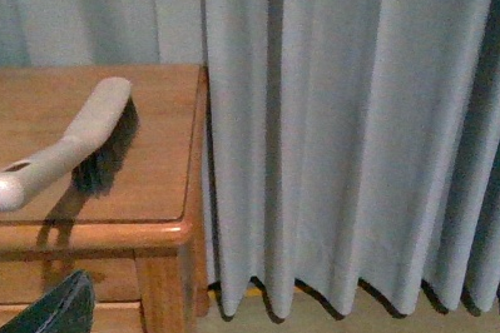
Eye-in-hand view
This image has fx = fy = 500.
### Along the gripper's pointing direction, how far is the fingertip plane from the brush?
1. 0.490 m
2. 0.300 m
2. 0.300 m

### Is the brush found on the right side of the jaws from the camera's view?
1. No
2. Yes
1. No

